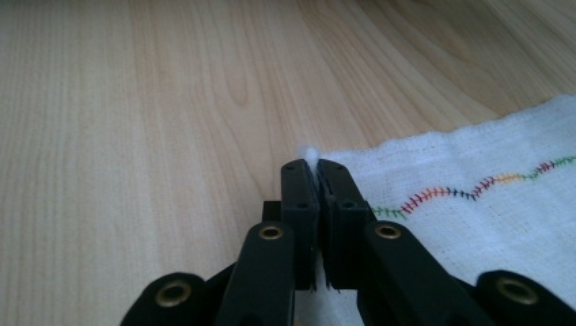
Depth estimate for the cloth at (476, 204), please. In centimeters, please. Depth: 9.7 centimeters.
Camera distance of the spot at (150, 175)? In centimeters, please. Depth: 11.4 centimeters.
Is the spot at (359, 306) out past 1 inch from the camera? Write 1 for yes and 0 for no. 1
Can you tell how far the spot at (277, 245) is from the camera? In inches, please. Roughly 2.5 inches from the viewpoint.
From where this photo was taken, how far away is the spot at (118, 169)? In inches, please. The camera is 4.5 inches from the spot at (118, 169).
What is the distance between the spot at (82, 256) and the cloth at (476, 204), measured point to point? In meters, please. Estimated: 0.132 meters.
